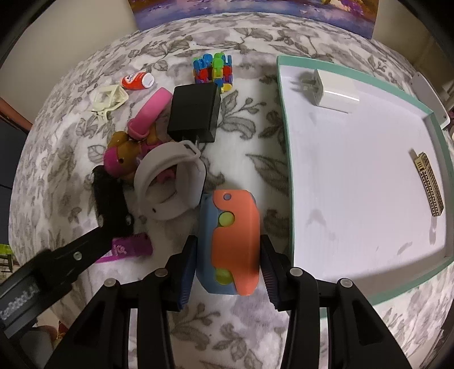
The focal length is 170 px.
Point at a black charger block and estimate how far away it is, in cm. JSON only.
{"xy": [196, 113], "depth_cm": 12.9}
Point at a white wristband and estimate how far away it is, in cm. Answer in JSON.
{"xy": [170, 184], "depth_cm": 14.6}
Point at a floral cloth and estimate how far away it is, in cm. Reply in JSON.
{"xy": [241, 113], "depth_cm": 15.2}
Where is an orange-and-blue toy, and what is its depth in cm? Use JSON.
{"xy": [228, 241], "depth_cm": 10.4}
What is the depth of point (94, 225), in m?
0.149
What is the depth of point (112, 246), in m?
0.130
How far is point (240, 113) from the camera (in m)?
0.153
